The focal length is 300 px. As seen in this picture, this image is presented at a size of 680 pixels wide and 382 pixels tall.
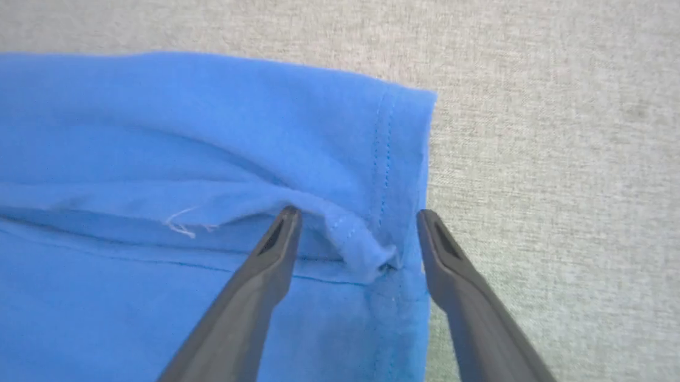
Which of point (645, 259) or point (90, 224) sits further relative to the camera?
point (90, 224)

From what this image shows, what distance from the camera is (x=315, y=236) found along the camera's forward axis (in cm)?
11.9

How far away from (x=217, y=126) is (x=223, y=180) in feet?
0.07

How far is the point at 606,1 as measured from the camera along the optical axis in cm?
13.1

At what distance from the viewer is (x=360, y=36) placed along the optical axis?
14.1cm

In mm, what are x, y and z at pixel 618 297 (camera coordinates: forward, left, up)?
(104, -101, -39)

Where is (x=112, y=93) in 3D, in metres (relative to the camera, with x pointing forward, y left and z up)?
(0.131, 0.098, 0.043)

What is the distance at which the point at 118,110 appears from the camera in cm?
13.1

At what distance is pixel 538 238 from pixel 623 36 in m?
0.10

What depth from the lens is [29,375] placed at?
130mm

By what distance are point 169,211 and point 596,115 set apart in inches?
7.02

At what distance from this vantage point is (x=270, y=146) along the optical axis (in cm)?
12.2

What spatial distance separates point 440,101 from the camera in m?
0.13

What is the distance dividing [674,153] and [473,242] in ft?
0.29

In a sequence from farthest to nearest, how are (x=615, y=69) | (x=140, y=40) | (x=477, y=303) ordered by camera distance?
1. (x=140, y=40)
2. (x=615, y=69)
3. (x=477, y=303)

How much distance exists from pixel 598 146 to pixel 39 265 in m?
0.24

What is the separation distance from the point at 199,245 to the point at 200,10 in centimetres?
12.1

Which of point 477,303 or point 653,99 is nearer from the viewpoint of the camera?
point 477,303

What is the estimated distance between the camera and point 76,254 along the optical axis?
0.438 ft

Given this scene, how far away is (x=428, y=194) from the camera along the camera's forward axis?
0.393ft

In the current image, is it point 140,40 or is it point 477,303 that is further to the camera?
point 140,40

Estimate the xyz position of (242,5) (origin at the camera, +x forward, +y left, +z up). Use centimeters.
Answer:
(15.4, 5.0, 9.6)

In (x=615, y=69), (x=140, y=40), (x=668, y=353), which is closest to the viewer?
(x=668, y=353)
